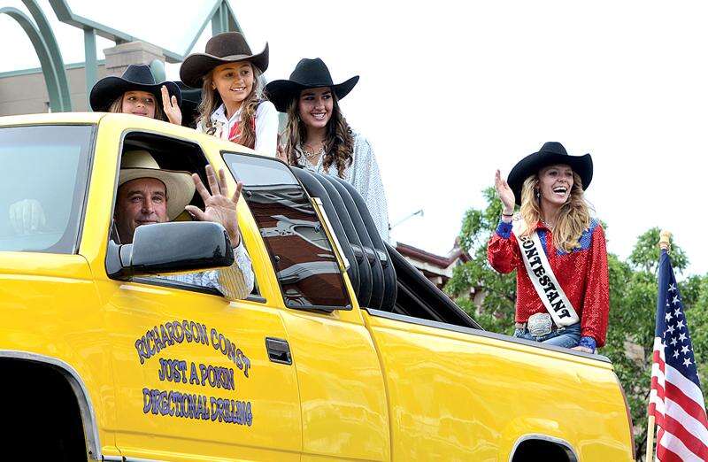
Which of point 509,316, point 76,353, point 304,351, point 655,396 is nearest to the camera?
point 76,353

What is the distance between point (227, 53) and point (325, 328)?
2.89 metres

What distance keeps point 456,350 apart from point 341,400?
978 millimetres

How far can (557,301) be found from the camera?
7102mm

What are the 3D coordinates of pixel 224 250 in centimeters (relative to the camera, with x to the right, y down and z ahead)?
(-39, 6, 372)

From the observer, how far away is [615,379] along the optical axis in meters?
6.22

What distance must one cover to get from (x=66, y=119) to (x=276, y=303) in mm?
978

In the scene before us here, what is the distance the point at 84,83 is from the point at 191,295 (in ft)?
52.7

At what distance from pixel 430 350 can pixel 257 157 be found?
3.53 feet

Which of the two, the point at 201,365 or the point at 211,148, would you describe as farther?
the point at 211,148

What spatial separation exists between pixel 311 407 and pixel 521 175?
3.65m

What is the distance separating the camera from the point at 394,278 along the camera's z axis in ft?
18.2

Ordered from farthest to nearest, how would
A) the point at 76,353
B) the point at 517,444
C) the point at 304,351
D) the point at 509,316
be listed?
the point at 509,316 > the point at 517,444 > the point at 304,351 > the point at 76,353

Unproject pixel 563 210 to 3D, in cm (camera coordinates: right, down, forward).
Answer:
(124, -12, 741)

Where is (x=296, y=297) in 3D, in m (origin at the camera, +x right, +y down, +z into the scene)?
(-0.21, 0.25, 4.64)

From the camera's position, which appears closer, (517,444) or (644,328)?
(517,444)

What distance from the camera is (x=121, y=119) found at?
13.9ft

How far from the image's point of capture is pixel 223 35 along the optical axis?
23.7 ft

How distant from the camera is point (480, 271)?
32.5 m

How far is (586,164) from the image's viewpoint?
24.8 ft

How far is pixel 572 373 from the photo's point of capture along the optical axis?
19.5 feet

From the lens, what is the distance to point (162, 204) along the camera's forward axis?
15.4 ft

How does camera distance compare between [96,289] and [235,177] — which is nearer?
[96,289]
